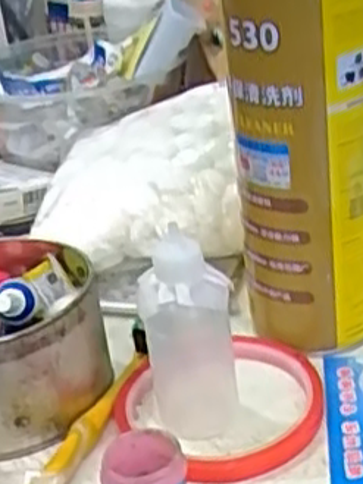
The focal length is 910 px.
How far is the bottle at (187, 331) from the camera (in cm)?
37.9
